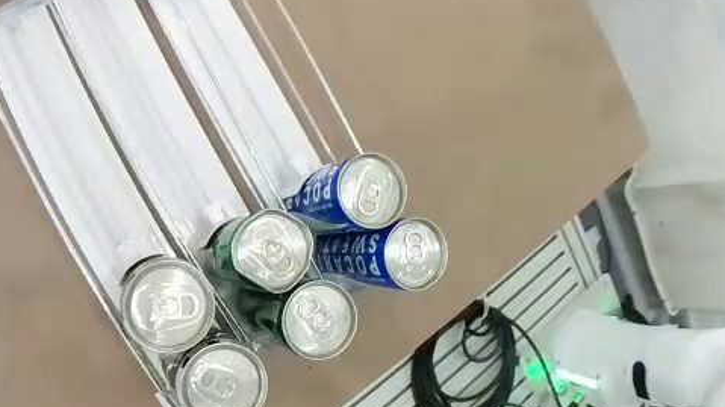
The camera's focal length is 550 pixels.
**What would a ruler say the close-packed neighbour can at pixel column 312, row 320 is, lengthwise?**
around 0.069 meters

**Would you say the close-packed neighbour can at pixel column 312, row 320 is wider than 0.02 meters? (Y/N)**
Y.

